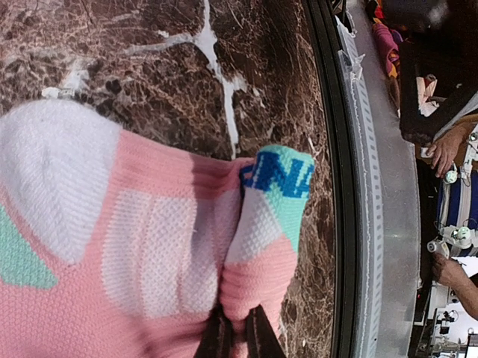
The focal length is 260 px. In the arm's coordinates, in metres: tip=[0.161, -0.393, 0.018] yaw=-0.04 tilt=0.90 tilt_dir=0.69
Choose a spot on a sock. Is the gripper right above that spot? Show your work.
Sock: at (261, 260)
Where the gripper would land: (221, 309)
Gap right in the image ≈ -0.007 m (as if seen from straight overhead; perspective puts the point's pixel right of the landing spot)
Gap up in the image ≈ 0.027 m
Image right, in the arm's axes = (cos(yaw), sin(yaw)) = (cos(-0.04), sin(-0.04)) = (0.999, -0.040)
Image up, in the arm's axes = (-sin(yaw), cos(yaw)) = (0.040, 0.999)
Move = gap right × image right + gap up × image up = -0.007 × (0.999, -0.040) + 0.027 × (0.040, 0.999) = (-0.006, 0.027) m
New position = tip + move = (0.161, -0.393) + (-0.006, 0.027) = (0.155, -0.366) m
Length of the move = √((-0.006)² + 0.027²) = 0.028 m
Lined up (within 0.02 m)? 0.028 ≥ 0.02, so no
